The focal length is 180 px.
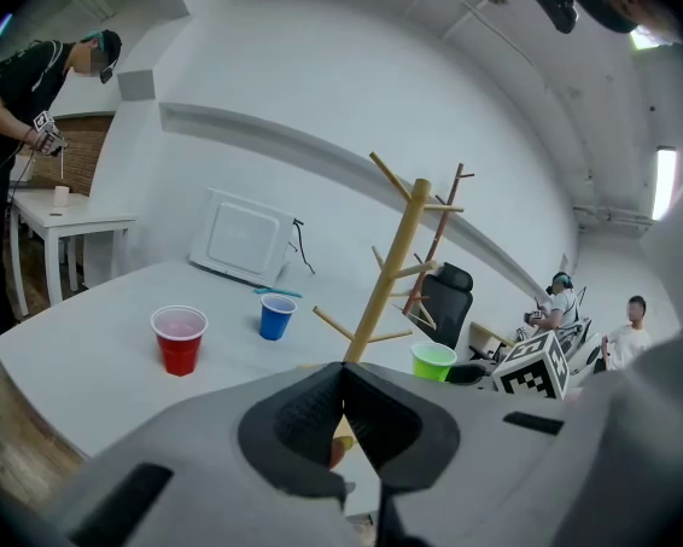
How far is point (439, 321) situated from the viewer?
132.5 centimetres

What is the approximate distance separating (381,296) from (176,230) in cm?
134.0

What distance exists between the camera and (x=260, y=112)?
76.7cm

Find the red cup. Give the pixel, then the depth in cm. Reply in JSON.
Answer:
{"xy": [179, 338], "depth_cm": 16.0}

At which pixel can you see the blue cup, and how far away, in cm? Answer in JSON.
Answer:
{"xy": [274, 318], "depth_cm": 33.1}

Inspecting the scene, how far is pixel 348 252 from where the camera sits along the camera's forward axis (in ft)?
3.897

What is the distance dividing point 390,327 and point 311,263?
67.1 cm

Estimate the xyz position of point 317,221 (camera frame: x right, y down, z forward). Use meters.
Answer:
(-0.146, -0.324, 1.105)

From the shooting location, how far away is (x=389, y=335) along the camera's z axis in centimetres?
24.1

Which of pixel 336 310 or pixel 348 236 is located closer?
pixel 336 310

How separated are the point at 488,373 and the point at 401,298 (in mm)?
1048

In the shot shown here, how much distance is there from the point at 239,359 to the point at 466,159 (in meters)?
1.692

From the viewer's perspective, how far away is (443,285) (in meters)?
1.346

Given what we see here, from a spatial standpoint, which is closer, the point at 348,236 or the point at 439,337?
the point at 348,236

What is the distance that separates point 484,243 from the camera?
1.409m

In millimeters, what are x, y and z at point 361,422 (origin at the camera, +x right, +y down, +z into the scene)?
(11, 83, 85)

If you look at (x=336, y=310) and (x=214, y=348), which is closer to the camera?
(x=214, y=348)

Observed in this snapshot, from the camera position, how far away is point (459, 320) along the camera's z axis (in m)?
1.336

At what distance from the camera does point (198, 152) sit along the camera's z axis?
33.15 inches
